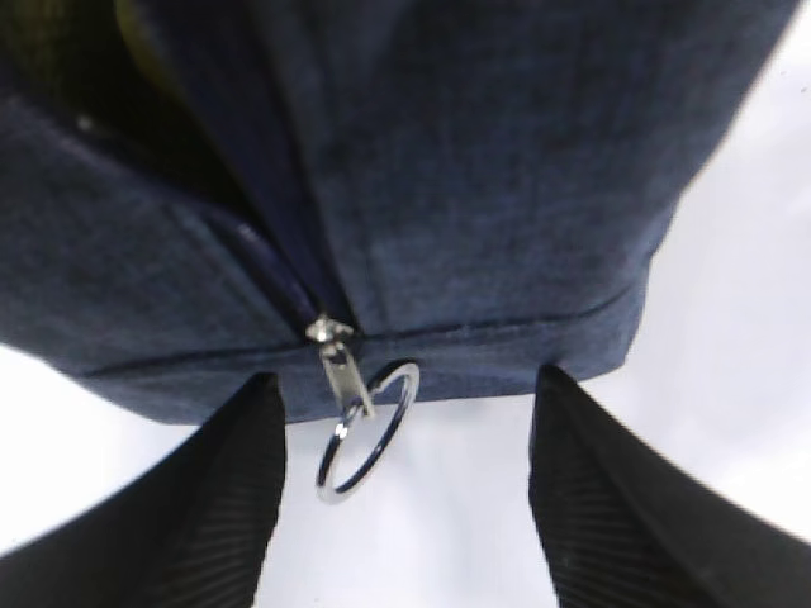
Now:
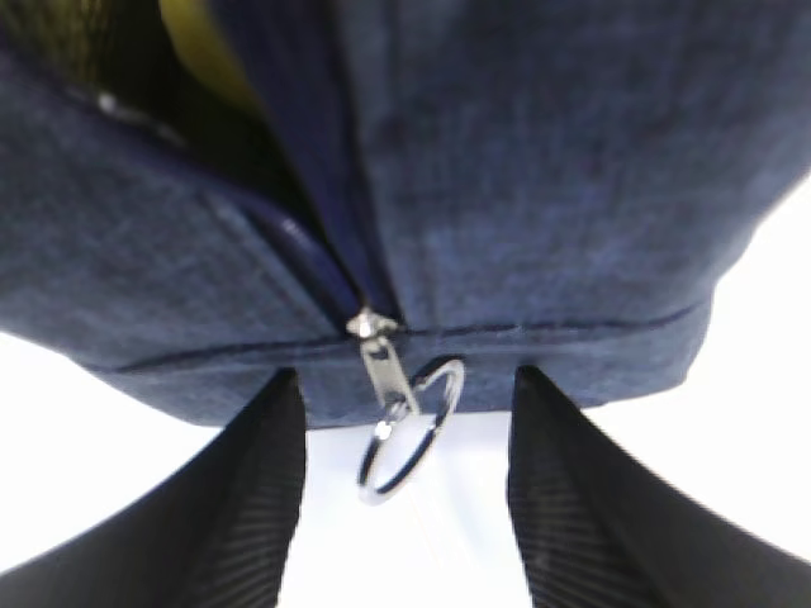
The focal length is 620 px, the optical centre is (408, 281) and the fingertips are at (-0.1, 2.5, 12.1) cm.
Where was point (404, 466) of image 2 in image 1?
[363, 465]
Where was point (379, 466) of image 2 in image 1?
[338, 466]
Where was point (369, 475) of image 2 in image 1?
[328, 475]
